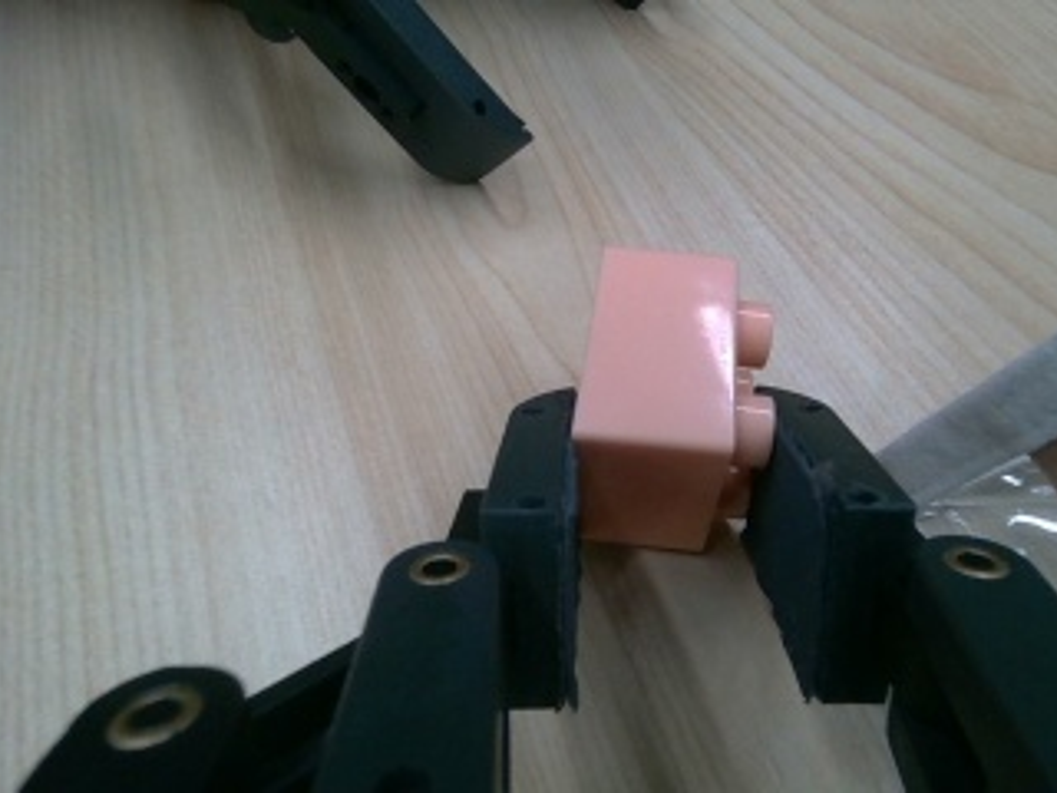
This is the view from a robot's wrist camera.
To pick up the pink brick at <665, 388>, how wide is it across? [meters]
0.023 meters
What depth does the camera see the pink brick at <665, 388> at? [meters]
0.084 meters
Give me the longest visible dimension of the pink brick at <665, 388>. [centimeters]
4.0 centimeters
